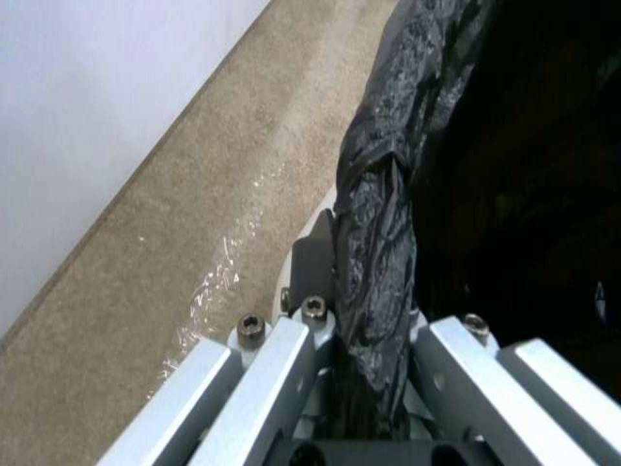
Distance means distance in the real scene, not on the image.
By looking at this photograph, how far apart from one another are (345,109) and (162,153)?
0.365 meters

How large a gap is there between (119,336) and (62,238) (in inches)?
3.95

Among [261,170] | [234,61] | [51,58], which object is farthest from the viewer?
[234,61]

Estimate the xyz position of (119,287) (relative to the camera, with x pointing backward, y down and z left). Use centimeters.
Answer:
(-36.8, 4.9, 22.2)

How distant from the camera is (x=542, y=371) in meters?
0.071

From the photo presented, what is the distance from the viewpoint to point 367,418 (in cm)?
8.4

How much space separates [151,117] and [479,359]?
467 millimetres

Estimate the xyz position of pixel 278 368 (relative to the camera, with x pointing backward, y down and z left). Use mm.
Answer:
(-77, 25, 8)

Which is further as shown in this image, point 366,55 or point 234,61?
point 366,55

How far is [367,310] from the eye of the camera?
8.9 centimetres

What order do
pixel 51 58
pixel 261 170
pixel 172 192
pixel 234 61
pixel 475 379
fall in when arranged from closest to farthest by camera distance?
pixel 475 379
pixel 51 58
pixel 172 192
pixel 261 170
pixel 234 61

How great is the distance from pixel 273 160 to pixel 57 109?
0.983 ft

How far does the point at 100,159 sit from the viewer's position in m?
0.360

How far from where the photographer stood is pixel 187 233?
0.425m

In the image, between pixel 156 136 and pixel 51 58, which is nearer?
pixel 51 58

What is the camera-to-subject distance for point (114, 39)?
33.3 centimetres

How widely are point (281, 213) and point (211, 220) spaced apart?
103mm

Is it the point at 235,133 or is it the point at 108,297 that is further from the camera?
the point at 235,133

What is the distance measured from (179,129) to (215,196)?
0.402 feet

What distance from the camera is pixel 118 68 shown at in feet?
1.145

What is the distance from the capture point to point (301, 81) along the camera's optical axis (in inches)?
26.33

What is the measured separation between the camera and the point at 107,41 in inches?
12.74

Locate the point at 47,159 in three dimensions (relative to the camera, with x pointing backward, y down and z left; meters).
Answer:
(-0.293, -0.051, 0.245)
